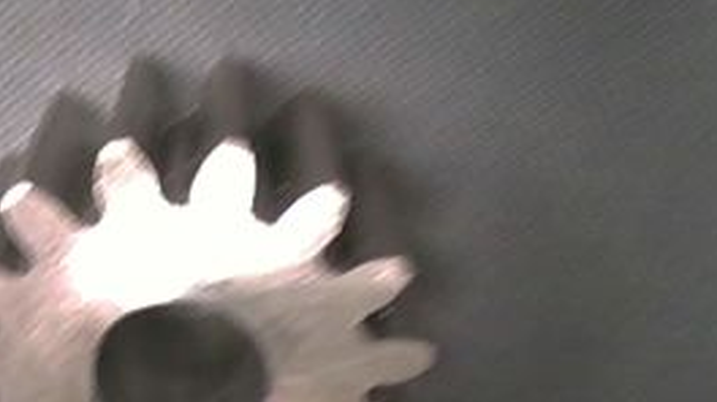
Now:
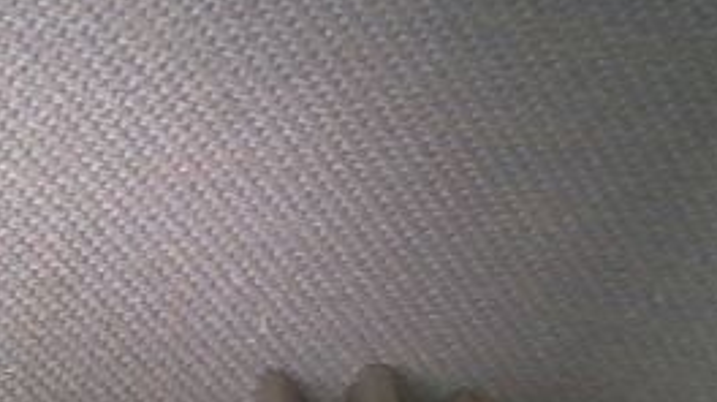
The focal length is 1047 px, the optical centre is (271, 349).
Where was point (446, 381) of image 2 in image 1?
[294, 78]
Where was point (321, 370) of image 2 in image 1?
[186, 58]
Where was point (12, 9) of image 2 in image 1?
out of view
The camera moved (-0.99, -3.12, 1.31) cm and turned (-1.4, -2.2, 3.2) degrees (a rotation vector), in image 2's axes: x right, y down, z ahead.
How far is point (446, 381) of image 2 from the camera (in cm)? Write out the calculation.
In image 1: (294, 78)
Lens distortion: small
With the camera's turn undone = (294, 78) rotated by (1.4, 2.2, -3.2) degrees = (319, 48)
Disparity in y = 48 - 381 = -333 px
Pixels from centre = 48 - 349 = -301 px
Depth = (focal length × move down - pixels from centre × move ahead) / disparity = (1047 × (-3.12) - (-301) × 1.31) / (-333) = (-3266.64 - (-394.31)) / (-333) = -2872.33 / (-333) = 8.6 cm
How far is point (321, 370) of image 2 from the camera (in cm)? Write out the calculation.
In image 1: (186, 58)
Lens distortion: small
With the camera's turn undone = (186, 58) rotated by (1.4, 2.2, -3.2) degrees = (209, 35)
Disparity in y = 35 - 370 = -335 px
Pixels from centre = 35 - 349 = -314 px
Depth = (focal length × move down - pixels from centre × move ahead) / disparity = (1047 × (-3.12) - (-314) × 1.31) / (-335) = (-3266.64 - (-411.34)) / (-335) = -2855.3 / (-335) = 8.5 cm
